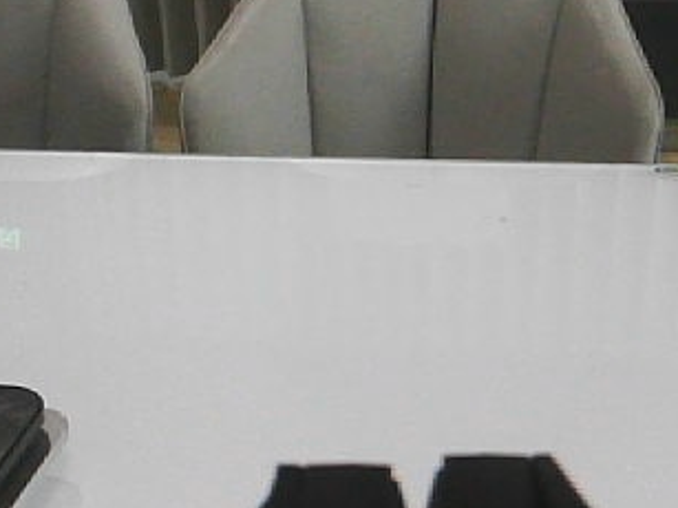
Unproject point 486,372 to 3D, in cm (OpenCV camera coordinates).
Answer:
(7.7, 6.1, 56.1)

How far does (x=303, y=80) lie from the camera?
1.163 meters

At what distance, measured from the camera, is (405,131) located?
118.5cm

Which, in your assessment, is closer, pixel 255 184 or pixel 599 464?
pixel 599 464

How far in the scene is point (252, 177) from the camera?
85.7cm

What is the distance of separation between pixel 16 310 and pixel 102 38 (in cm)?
54.6

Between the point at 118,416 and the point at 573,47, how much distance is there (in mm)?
710

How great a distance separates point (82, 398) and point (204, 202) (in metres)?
0.287

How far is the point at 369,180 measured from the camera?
84.8 centimetres

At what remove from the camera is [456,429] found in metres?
0.510

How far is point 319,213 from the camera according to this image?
78.2cm

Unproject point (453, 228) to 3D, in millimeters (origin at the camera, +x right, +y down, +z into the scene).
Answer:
(79, -18, 747)

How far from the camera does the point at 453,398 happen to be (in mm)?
536

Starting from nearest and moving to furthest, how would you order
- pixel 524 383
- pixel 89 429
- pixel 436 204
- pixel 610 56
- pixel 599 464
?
pixel 599 464 < pixel 89 429 < pixel 524 383 < pixel 436 204 < pixel 610 56

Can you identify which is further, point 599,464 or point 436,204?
point 436,204

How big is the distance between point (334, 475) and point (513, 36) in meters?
1.053

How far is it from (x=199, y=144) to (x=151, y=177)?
25.6 cm

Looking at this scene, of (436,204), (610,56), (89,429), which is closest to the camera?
(89,429)

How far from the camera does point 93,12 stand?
1134mm

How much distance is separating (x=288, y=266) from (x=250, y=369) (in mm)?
140

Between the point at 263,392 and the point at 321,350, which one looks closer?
the point at 263,392

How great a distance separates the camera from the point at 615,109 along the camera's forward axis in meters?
1.031

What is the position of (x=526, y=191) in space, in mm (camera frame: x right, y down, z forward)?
(142, -48, 815)
